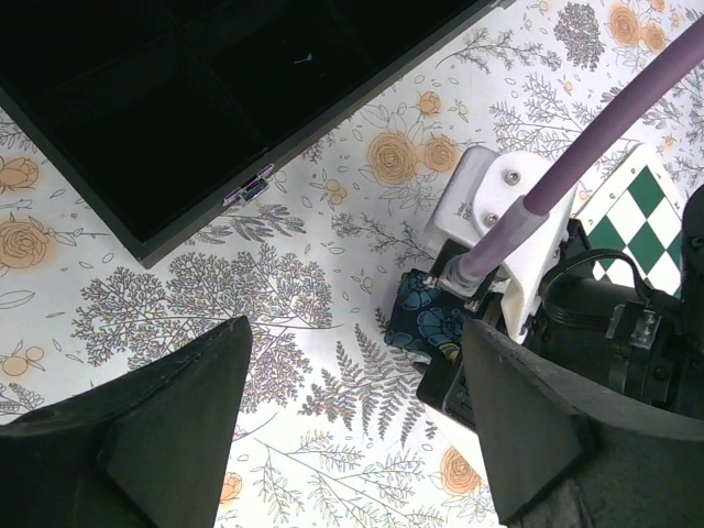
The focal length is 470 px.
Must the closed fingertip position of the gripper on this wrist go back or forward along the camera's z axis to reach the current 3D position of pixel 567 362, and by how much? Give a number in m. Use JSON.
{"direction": "forward", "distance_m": 0.061}

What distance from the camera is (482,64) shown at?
1.249 feet

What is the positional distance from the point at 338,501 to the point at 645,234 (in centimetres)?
35.9

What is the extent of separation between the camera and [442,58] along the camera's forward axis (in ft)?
1.205

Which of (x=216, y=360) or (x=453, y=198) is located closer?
(x=216, y=360)

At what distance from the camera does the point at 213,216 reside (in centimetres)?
26.9

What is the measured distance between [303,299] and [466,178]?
16.8 centimetres

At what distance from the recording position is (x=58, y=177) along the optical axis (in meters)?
0.270

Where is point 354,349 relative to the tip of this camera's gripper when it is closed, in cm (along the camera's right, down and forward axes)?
(0.2, 3.9, 17.9)

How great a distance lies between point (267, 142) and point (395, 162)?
12.3 cm

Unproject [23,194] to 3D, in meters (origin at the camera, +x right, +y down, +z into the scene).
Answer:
(-0.183, -0.039, 0.264)

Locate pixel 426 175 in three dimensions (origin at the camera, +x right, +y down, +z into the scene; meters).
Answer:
(0.056, -0.067, 0.356)

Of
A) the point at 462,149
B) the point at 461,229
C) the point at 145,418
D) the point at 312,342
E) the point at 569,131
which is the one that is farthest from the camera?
the point at 569,131

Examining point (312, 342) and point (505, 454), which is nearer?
point (505, 454)

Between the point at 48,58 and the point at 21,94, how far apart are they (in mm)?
22

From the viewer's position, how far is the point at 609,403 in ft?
0.267

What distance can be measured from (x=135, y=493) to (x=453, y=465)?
318 mm

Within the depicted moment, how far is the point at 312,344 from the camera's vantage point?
1.043 feet

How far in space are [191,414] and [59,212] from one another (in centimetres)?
22.4

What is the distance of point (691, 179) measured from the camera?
464mm

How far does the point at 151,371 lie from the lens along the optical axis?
99 mm

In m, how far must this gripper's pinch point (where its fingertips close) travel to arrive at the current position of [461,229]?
0.059

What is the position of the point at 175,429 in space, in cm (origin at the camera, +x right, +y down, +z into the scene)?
(-3.4, 3.2, 9.2)

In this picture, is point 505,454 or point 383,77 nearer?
point 505,454

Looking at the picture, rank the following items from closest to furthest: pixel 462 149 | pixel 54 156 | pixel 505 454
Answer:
pixel 505 454 → pixel 54 156 → pixel 462 149

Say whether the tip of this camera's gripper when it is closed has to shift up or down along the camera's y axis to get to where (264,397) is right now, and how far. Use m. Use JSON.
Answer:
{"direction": "down", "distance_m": 0.066}

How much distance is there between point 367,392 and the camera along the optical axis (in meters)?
0.330
